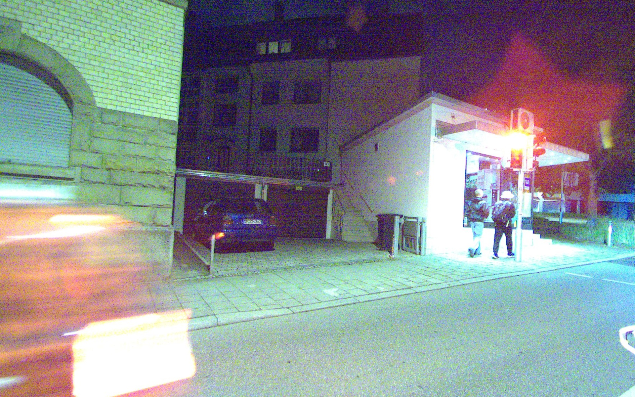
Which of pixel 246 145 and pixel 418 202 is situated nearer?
pixel 418 202

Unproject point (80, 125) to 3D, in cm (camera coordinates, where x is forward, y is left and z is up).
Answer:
(497, 365, 111)

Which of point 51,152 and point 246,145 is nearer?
point 51,152

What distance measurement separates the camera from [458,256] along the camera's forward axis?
846 cm

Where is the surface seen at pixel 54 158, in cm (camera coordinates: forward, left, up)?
(502, 409, 63)

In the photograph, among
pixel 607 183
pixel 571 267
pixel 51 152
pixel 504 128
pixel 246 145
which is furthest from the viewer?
pixel 607 183

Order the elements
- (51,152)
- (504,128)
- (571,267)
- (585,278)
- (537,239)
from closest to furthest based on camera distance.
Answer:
(51,152) → (585,278) → (571,267) → (504,128) → (537,239)

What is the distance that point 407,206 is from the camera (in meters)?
9.88

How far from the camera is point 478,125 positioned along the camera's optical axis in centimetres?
814

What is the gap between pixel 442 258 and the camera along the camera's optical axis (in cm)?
821

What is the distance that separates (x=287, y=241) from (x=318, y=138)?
901 centimetres

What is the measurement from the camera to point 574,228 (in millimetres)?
15252

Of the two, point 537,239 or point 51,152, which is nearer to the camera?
point 51,152

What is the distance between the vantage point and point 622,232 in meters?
13.2

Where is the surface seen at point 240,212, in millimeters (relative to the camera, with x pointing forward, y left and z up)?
(8044, 1955, -272)

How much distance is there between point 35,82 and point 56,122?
605mm

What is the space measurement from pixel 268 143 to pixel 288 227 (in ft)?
36.3

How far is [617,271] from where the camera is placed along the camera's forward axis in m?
7.53

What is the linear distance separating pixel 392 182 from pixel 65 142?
341 inches

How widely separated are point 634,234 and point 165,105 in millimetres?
16200

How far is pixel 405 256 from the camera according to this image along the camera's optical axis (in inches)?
322

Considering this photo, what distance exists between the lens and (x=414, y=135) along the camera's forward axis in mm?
9664

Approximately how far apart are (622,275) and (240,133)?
56.6ft
